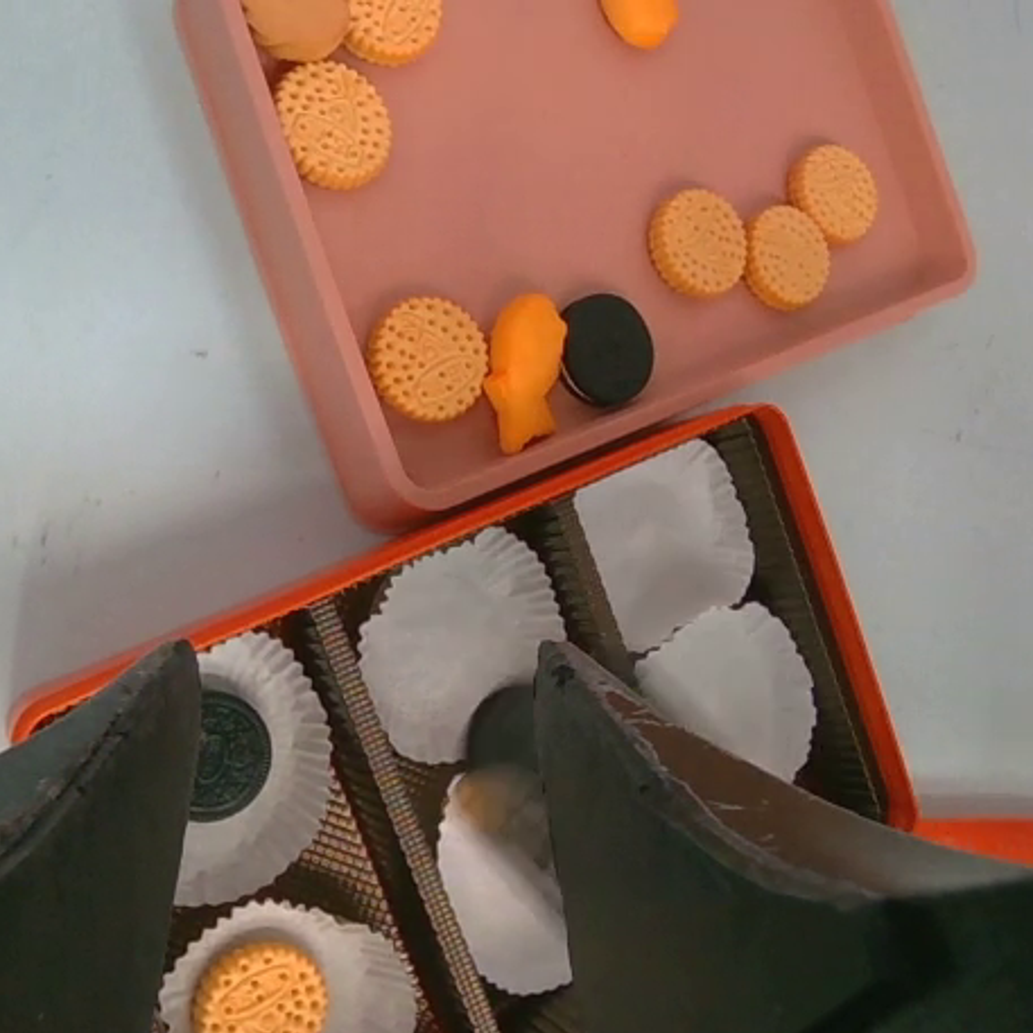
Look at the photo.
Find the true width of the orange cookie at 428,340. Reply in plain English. Measured across, the orange cookie at 428,340 comes to 4.7cm.
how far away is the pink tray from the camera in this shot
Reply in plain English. Judging by eye, the pink tray is 41.5cm from the camera.
